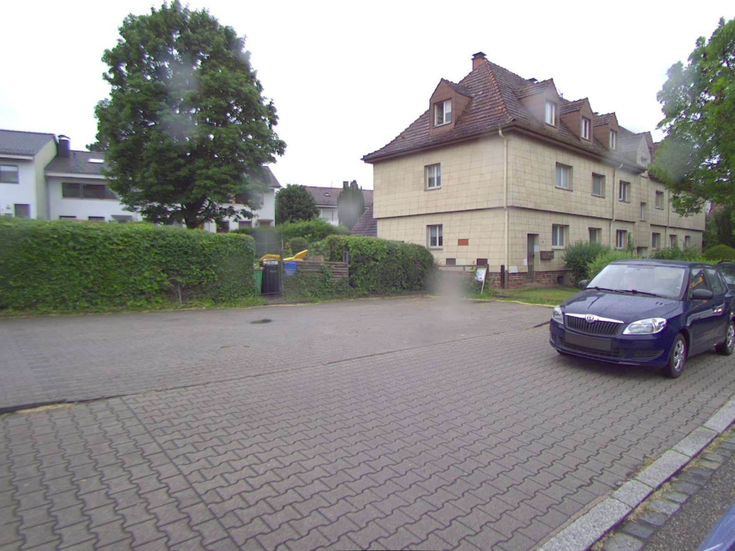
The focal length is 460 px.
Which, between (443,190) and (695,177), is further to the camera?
(443,190)

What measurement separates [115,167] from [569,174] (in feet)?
82.3

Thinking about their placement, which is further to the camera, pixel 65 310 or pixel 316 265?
pixel 316 265

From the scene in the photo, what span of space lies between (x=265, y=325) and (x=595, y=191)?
19.5 metres

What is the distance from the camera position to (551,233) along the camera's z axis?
19.6 meters

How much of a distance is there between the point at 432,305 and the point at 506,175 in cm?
684

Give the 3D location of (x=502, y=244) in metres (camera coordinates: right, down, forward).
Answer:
(5.41, -1.19, 17.96)

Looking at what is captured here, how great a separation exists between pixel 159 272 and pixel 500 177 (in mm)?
12582

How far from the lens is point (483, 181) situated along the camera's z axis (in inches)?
722

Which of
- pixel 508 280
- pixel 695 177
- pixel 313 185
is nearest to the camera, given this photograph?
pixel 695 177

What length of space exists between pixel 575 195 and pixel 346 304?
43.2 feet

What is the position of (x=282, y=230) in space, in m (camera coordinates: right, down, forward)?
(-5.47, -2.81, 29.98)

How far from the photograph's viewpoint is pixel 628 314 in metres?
5.50

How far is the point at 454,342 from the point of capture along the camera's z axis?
745 centimetres

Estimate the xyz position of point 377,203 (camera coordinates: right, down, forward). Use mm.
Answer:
(531, -3556, 23393)

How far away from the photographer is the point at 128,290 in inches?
454

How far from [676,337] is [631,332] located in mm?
550

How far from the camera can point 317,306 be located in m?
13.0

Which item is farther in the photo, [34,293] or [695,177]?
[695,177]

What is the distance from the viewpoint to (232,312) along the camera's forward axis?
11.3 metres

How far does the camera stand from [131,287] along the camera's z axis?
37.9 feet

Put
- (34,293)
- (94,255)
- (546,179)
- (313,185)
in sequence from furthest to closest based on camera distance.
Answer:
(313,185)
(546,179)
(94,255)
(34,293)

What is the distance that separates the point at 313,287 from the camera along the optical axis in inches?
586
